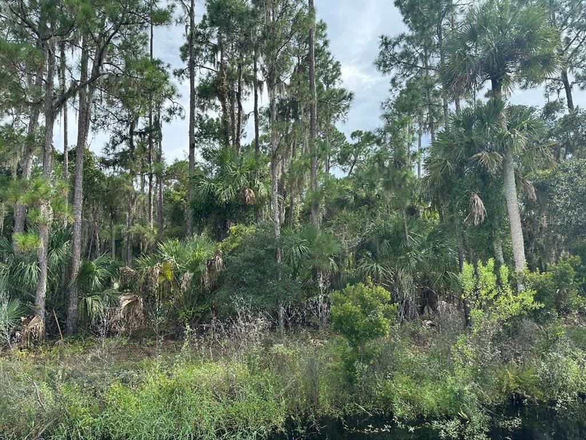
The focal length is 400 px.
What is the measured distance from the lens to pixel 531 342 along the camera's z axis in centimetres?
900

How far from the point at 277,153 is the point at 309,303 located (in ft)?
16.2

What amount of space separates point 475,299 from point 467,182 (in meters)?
5.76

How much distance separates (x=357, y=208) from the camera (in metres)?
17.0

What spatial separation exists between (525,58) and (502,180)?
4.18 m

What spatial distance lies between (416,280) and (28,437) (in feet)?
36.5

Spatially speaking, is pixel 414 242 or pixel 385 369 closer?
pixel 385 369

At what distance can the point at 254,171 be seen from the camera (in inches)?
671

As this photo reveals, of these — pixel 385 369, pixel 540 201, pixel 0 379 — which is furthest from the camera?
pixel 540 201

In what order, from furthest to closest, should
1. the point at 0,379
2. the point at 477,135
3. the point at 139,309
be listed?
the point at 477,135, the point at 139,309, the point at 0,379

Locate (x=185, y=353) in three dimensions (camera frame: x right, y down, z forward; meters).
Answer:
(-2.41, 2.98, 8.93)

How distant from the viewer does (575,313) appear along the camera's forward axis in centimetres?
1121

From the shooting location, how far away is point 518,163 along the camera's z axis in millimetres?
14898

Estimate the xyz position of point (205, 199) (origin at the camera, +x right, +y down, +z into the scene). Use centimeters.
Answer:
(-355, -83, 1630)

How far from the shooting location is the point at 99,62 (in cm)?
1220

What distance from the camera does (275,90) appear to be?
14.2 m

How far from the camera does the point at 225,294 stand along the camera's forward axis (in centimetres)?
1125

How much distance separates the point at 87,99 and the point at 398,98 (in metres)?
12.3

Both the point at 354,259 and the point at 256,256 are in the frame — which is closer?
the point at 256,256

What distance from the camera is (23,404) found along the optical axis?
6934mm

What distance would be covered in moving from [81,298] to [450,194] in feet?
41.5

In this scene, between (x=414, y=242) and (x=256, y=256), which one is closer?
(x=256, y=256)

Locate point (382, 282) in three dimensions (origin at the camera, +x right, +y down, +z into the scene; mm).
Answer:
(2914, 2020, 13031)
